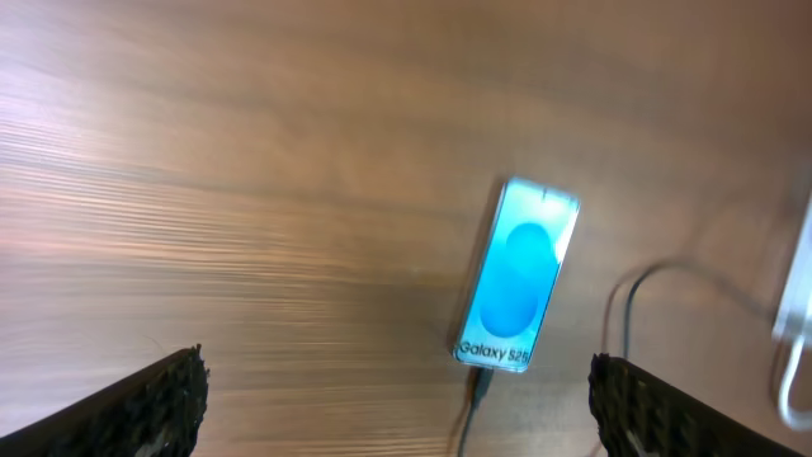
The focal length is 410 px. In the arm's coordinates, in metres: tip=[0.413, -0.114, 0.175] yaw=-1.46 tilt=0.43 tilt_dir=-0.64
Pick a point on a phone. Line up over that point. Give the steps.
Phone: pixel (537, 210)
Where the gripper would land: (318, 238)
Gap right in the image ~ 0.167 m
Gap up in the image ~ 0.018 m
Image right, in the arm's axes = (cos(yaw), sin(yaw)) = (cos(-1.46), sin(-1.46)) = (0.111, -0.994)
Image up, in the arm's axes = (-sin(yaw), cos(yaw)) = (0.994, 0.111)
Move = gap right * image right + gap up * image up = 0.167 * (0.111, -0.994) + 0.018 * (0.994, 0.111) = (0.036, -0.164) m
New position = tip + move = (0.413, -0.114) + (0.036, -0.164) = (0.449, -0.278) m
Distance to move = sqrt(0.036**2 + (-0.164)**2) = 0.168 m
Lined up before moving (within 0.02 m)? 0.168 >= 0.02, so no
